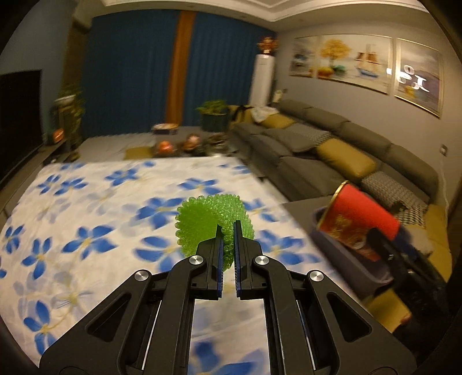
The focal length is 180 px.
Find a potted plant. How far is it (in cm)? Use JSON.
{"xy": [214, 111], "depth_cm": 135.9}
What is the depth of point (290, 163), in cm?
150.3
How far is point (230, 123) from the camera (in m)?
2.723
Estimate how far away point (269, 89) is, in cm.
298.1
